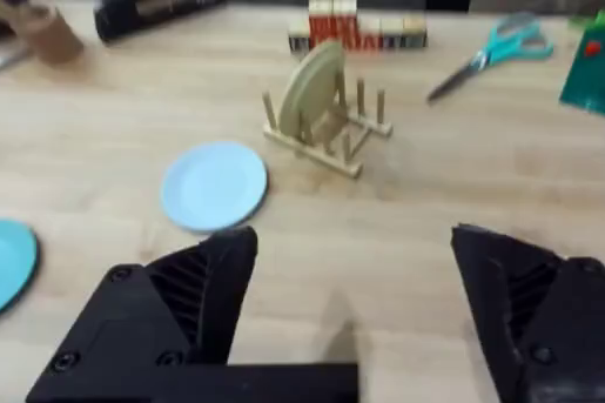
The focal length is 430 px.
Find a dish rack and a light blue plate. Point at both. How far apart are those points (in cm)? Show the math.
Dish rack: at (327, 123), depth ≈ 50.6 cm
Light blue plate: at (215, 186), depth ≈ 46.9 cm
Difference across the image ≈ 14.1 cm
Depth difference = 50.6 − 46.9 = 3.7 cm
Total distance = √(difference across the image² + depth difference²) = √(14.1² + 3.7²) = 14.6 cm
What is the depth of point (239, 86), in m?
0.549
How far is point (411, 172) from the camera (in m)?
0.474
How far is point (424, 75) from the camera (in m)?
0.547
